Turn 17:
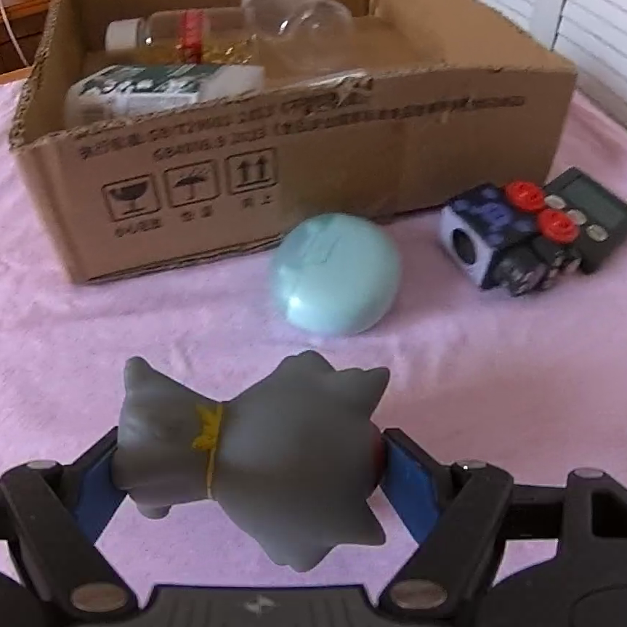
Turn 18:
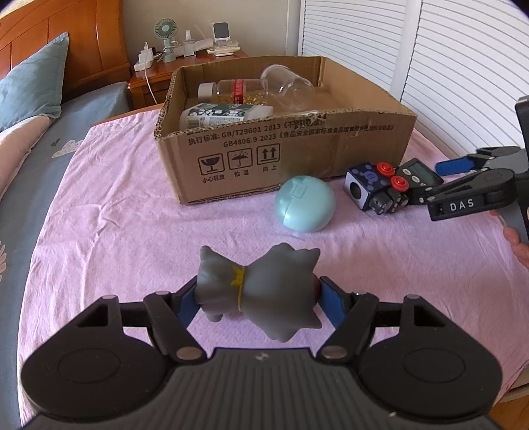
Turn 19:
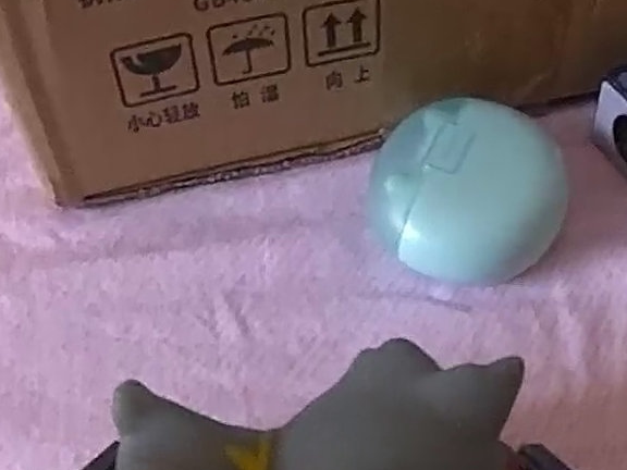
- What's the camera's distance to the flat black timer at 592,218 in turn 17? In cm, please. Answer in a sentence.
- Along the camera's viewing axis, the flat black timer at 592,218 in turn 17 is 24.2 centimetres out.
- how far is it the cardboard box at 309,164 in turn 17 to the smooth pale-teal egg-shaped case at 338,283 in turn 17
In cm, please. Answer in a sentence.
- Measured point to point, the cardboard box at 309,164 in turn 17 and the smooth pale-teal egg-shaped case at 338,283 in turn 17 are 5.1 centimetres apart.
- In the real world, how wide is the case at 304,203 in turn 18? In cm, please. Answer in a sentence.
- Side to side, the width of the case at 304,203 in turn 18 is about 5.1 centimetres.
